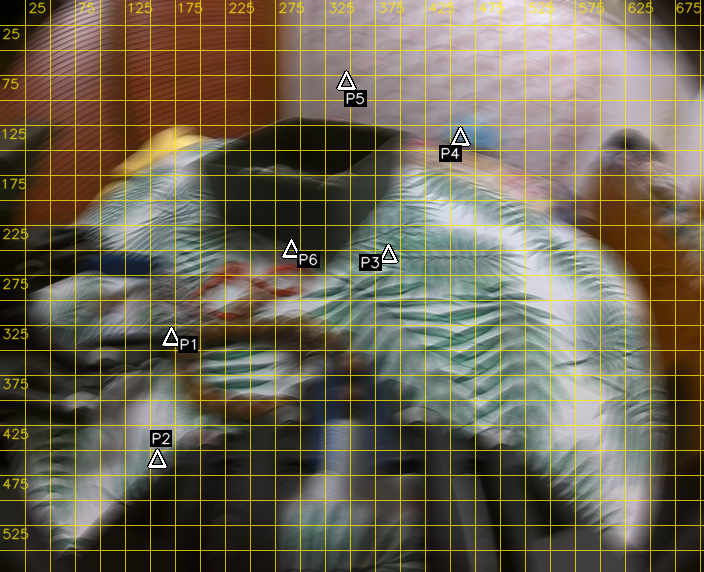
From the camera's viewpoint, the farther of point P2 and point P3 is point P3.
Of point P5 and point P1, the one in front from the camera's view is point P1.
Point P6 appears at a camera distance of 0.184 m.
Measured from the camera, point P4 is 1.541 m away.
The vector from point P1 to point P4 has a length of 2.011 m.
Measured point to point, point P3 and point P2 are 0.189 m apart.
